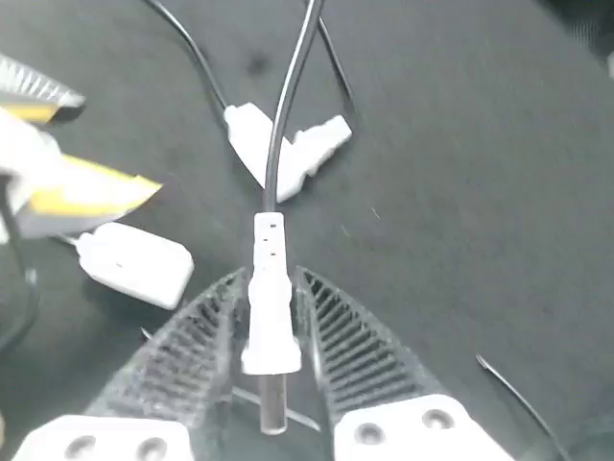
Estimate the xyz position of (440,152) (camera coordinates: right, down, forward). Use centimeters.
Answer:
(10.0, -5.1, 31.4)

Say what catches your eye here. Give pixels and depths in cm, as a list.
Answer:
- outlet socket (135, 264): 22.6 cm
- tabletop (460, 144): 32.0 cm
- white two-prong plug (271, 322): 12.2 cm

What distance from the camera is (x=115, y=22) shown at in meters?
0.312

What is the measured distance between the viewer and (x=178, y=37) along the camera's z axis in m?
0.316

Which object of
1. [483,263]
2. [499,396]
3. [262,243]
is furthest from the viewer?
[483,263]

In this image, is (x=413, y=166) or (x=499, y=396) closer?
(x=499, y=396)

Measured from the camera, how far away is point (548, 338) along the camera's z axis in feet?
0.889

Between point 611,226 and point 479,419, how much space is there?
0.582ft

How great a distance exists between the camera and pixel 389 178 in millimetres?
298

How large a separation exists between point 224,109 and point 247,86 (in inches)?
1.04

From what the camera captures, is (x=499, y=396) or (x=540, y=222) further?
(x=540, y=222)

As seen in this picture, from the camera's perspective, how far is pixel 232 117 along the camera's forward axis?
0.277 meters

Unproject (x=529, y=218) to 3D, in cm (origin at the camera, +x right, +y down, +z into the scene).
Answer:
(15.8, -0.4, 30.4)

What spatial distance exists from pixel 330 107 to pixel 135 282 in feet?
0.587

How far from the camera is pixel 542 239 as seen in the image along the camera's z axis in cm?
29.9

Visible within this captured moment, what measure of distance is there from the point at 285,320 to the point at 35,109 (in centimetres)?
17.7

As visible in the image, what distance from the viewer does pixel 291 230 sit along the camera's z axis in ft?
0.888

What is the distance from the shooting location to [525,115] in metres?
0.342
